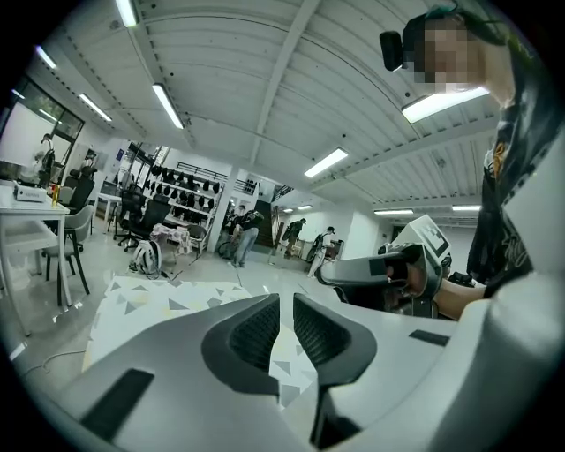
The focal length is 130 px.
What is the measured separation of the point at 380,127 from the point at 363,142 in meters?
0.44

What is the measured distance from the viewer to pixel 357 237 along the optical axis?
13.384 ft

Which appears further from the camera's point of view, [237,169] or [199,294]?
[237,169]

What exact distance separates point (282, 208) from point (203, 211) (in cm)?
360.8

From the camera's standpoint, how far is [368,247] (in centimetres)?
427.1

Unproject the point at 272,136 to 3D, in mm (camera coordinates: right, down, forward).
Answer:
(-269, -1931, 2460)

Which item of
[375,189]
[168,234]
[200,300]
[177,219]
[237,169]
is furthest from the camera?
[237,169]

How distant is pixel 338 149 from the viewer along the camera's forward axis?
5.867 ft

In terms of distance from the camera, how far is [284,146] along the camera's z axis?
2603 millimetres

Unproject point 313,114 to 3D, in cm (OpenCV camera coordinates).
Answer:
(44.0, -176.4, 166.4)

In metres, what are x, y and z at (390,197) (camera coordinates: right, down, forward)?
(3.072, -0.917, 3.256)

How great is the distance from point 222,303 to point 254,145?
311.6cm

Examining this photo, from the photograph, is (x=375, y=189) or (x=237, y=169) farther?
(x=237, y=169)

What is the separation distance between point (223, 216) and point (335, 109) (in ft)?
11.84

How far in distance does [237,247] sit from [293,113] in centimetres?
284.7

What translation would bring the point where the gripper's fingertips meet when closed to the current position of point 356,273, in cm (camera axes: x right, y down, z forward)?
(7.0, -0.4, 2.3)

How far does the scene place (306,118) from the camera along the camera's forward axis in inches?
70.79

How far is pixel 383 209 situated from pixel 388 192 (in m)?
0.68

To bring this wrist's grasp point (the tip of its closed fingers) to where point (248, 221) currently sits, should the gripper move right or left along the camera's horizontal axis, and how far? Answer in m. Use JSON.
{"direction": "left", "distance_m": 0.812}

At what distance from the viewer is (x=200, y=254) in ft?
9.56

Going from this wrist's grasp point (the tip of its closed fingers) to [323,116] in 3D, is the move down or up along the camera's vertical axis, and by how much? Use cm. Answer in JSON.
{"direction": "up", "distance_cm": 177.7}

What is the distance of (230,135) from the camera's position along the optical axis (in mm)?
2676

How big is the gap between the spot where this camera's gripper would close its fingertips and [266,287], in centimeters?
258.4

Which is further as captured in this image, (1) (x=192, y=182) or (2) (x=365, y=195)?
(2) (x=365, y=195)

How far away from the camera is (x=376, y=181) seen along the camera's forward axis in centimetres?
283.2

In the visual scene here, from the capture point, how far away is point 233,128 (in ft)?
7.61

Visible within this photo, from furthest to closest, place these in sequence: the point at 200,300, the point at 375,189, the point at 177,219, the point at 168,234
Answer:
the point at 375,189 → the point at 177,219 → the point at 168,234 → the point at 200,300
